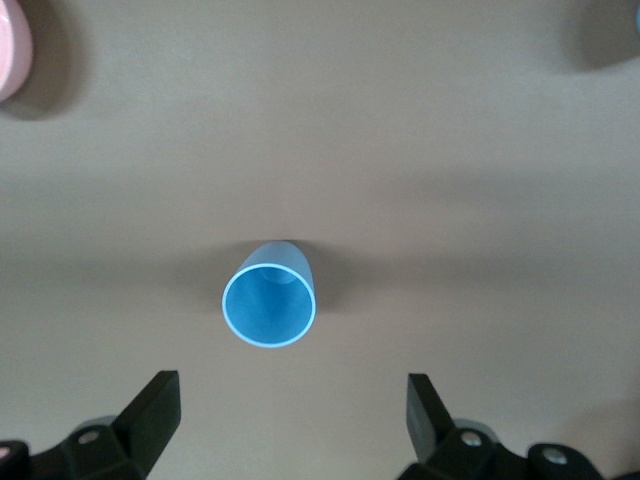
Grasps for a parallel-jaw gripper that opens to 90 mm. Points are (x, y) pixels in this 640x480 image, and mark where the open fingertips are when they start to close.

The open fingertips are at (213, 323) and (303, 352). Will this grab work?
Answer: No

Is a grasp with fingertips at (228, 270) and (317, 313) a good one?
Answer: Yes

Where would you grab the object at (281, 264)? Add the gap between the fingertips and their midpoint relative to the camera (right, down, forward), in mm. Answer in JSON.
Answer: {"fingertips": [[226, 277], [320, 307]], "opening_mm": 90, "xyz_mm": [-45, 47, 354]}

